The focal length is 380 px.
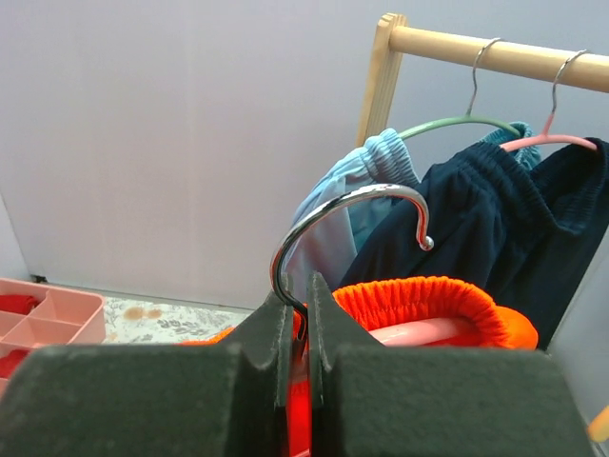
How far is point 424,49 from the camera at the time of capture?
1.401 ft

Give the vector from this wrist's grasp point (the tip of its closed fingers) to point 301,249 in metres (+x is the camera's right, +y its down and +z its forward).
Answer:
(-0.002, -0.001, 0.245)

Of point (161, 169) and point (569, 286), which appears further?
point (161, 169)

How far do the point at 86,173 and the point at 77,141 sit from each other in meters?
0.063

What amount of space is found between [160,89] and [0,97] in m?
0.281

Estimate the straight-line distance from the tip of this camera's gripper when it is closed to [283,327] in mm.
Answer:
59

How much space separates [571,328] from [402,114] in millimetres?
596

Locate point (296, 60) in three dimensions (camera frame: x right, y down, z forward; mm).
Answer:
(-13, -276, 597)

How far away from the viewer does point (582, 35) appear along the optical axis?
22.15 inches

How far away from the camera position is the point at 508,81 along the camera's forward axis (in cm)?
59.3

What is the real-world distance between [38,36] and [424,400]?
781mm

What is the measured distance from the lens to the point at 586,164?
41.9cm

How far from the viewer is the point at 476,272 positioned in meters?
0.355

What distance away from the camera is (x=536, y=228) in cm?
37.7

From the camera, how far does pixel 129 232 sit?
771 millimetres

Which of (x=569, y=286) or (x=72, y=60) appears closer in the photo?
(x=569, y=286)

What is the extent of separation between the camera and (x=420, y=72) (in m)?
0.598

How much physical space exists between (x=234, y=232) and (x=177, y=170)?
0.163 m

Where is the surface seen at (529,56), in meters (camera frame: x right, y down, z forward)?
(0.218, -0.171, 0.358)

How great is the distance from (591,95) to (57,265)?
1077 mm

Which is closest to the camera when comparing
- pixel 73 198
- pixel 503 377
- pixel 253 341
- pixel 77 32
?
pixel 503 377

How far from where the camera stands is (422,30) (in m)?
0.430

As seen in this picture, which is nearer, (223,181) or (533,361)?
(533,361)

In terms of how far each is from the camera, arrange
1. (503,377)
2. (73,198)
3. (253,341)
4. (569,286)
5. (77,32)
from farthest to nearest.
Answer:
(73,198)
(77,32)
(569,286)
(253,341)
(503,377)

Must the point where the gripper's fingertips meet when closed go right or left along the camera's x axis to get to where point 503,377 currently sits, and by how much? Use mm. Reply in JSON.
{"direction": "right", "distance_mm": 19}

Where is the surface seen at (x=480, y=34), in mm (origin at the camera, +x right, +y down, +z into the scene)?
(268, -302, 565)

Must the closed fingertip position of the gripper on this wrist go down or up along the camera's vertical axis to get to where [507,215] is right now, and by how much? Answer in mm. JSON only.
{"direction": "up", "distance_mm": 36}
